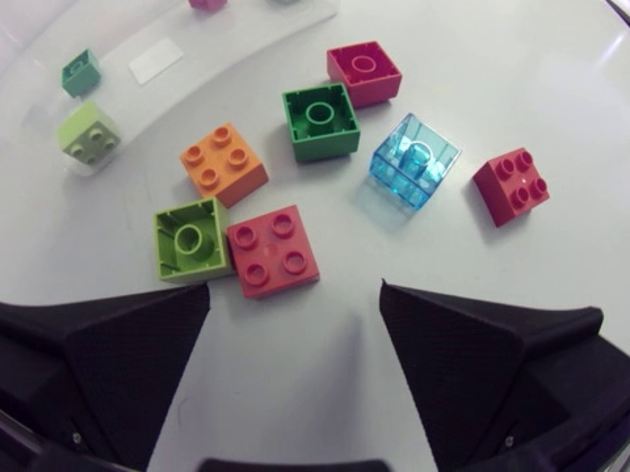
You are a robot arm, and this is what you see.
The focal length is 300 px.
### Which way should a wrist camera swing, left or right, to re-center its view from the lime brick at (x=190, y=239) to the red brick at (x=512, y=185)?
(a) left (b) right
(b) right

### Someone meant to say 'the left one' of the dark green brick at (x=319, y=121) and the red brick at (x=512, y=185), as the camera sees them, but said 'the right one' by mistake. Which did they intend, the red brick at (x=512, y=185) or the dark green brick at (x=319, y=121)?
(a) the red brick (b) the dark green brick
(b) the dark green brick

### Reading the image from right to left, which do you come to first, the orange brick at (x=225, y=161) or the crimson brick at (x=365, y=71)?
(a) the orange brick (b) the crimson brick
(b) the crimson brick

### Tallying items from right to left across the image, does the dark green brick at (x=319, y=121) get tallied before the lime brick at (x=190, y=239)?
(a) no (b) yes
(b) yes

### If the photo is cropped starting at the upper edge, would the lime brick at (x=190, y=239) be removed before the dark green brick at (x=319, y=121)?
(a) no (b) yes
(a) no

